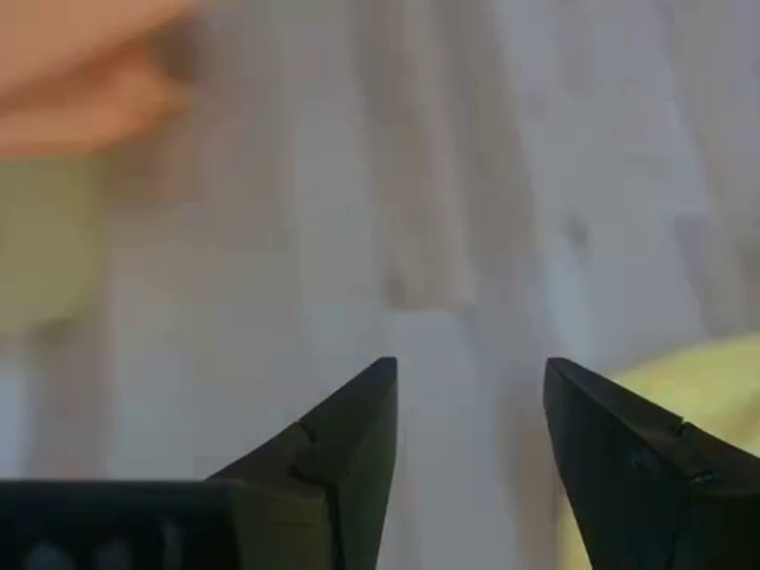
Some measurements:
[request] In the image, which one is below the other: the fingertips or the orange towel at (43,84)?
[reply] the fingertips
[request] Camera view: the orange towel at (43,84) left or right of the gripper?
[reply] left
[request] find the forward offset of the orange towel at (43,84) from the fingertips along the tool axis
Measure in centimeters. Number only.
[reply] 15.5
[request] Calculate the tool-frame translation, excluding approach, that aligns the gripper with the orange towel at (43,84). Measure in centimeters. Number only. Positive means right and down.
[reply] [-18.6, -6.1]
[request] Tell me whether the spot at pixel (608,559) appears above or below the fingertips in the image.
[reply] below
